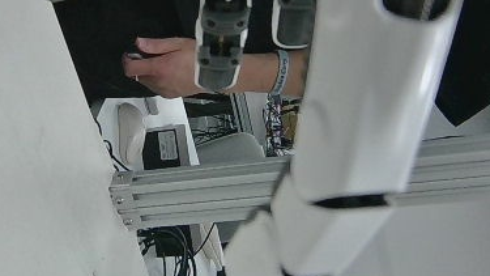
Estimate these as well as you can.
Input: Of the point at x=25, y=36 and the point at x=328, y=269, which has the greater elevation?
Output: The point at x=328, y=269
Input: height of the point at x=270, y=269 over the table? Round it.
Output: Roughly 23 centimetres
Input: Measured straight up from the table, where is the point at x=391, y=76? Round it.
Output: Roughly 26 centimetres
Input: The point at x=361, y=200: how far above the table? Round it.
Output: Roughly 25 centimetres
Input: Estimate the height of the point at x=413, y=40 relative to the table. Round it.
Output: Roughly 26 centimetres
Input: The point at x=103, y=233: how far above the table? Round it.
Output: Roughly 0 centimetres
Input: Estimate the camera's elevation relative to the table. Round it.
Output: Roughly 25 centimetres
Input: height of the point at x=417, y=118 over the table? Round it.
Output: Roughly 26 centimetres
